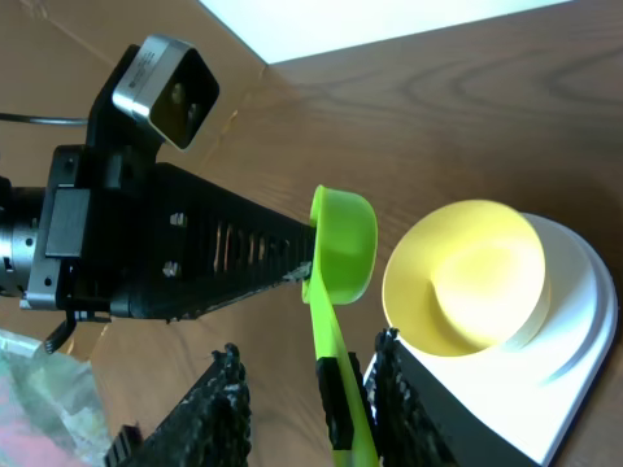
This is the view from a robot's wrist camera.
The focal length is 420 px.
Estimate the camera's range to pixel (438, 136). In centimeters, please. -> 50 cm
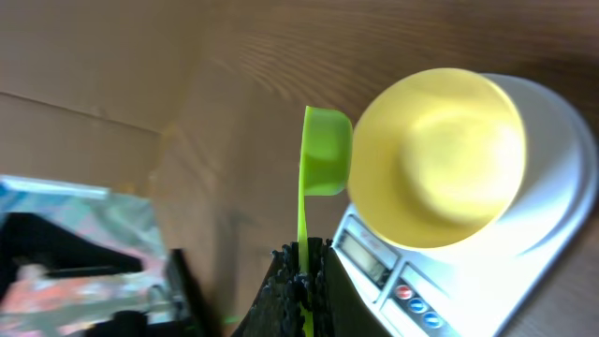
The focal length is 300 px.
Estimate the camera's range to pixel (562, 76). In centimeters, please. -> 22 cm
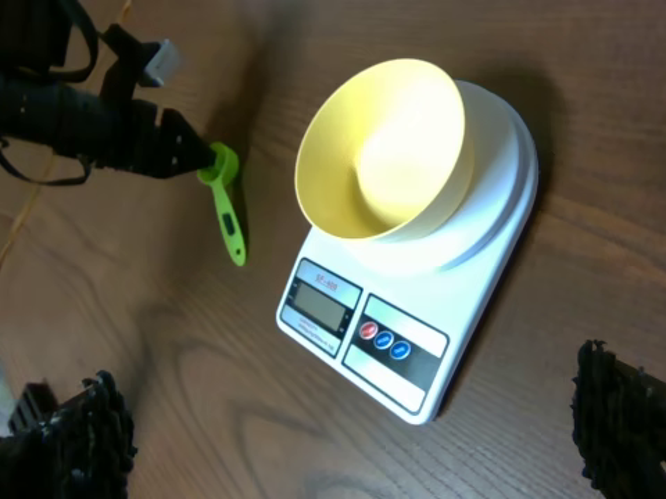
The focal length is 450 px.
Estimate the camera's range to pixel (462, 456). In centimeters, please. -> 27 cm
